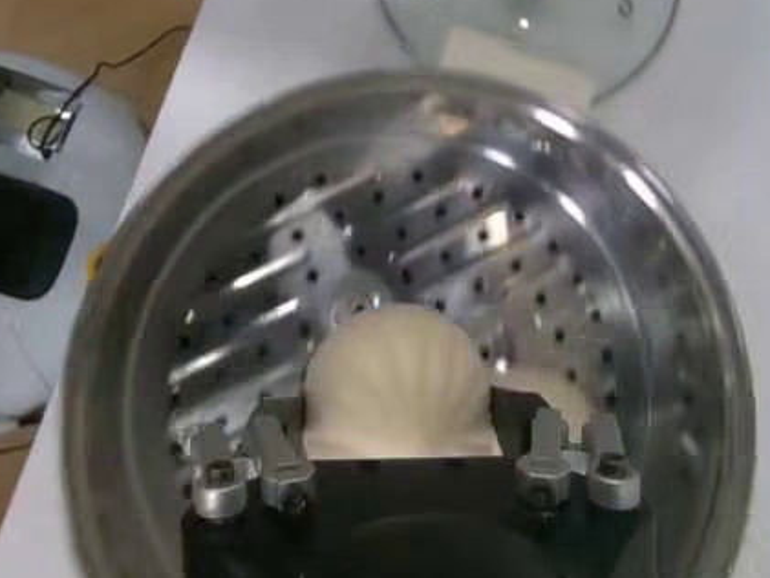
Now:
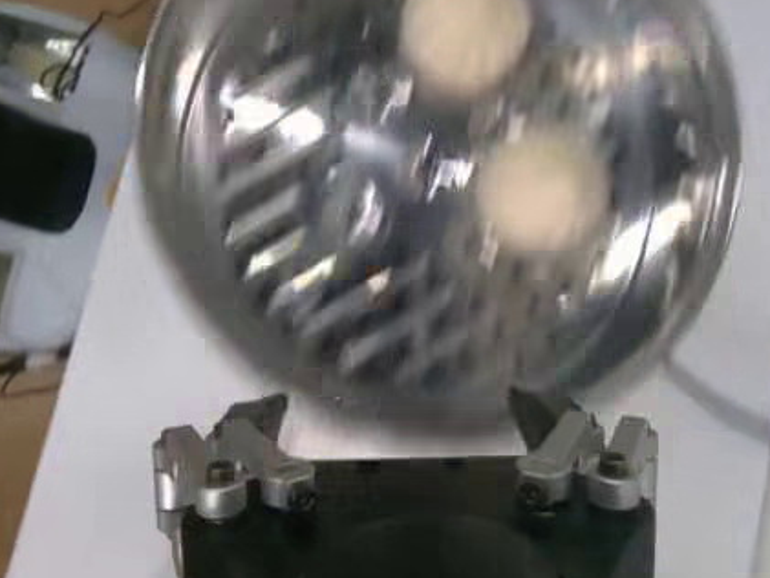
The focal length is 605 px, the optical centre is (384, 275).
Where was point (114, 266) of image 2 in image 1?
hidden
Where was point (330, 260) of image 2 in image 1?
hidden
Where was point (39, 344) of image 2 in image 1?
[2, 411]
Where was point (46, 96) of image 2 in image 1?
[33, 149]
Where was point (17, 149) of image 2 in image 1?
out of view
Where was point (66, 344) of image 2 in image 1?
[32, 414]
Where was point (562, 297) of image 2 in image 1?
hidden
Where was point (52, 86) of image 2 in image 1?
[39, 139]
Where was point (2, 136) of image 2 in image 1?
out of view
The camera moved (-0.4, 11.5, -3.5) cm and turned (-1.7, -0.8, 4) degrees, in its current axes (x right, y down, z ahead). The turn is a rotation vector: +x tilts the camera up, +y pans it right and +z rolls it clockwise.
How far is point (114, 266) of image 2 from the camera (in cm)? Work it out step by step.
In image 1: hidden, so can't triangulate
Depth by eye ≈ 48.4 cm
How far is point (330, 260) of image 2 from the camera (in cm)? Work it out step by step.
In image 1: hidden, so can't triangulate
Depth by eye ≈ 34.9 cm
